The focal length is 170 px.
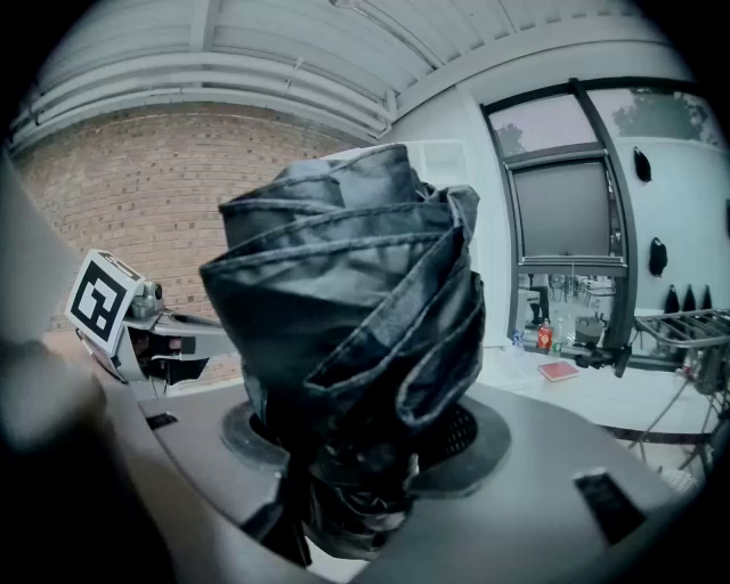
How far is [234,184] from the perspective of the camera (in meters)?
0.91

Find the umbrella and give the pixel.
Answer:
(353, 308)

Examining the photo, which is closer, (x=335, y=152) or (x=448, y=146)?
(x=448, y=146)

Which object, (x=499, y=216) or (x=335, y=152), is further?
(x=335, y=152)

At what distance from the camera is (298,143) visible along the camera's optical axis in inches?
44.62

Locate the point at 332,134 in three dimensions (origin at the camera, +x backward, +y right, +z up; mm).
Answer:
(-1291, -325, 1476)

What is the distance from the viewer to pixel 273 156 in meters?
1.04

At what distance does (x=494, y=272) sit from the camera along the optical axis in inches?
38.06

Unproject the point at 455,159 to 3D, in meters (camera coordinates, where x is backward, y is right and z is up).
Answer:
(-0.964, 0.625, 0.919)

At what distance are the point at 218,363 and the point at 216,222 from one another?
0.94 metres

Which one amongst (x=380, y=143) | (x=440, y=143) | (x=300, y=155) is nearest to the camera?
(x=440, y=143)

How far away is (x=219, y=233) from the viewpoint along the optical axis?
901mm

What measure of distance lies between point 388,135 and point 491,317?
1.89m

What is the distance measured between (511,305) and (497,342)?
2.478ft

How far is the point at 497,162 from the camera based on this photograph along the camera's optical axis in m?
0.93

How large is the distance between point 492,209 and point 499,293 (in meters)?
0.55

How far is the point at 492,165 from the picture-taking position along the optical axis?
0.86 m

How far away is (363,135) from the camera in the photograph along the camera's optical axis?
1.42 meters
